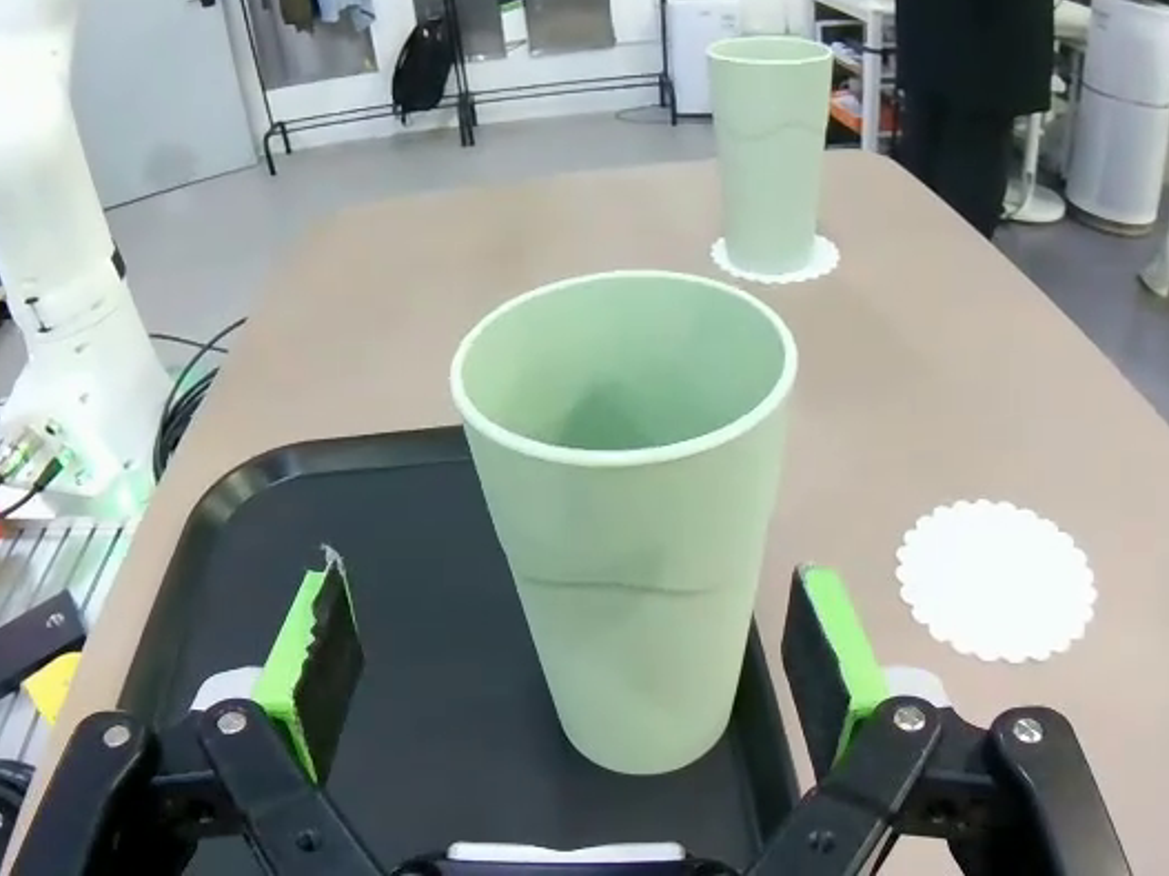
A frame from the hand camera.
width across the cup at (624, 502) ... 7 centimetres
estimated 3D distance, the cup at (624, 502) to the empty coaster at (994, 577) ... 23 centimetres
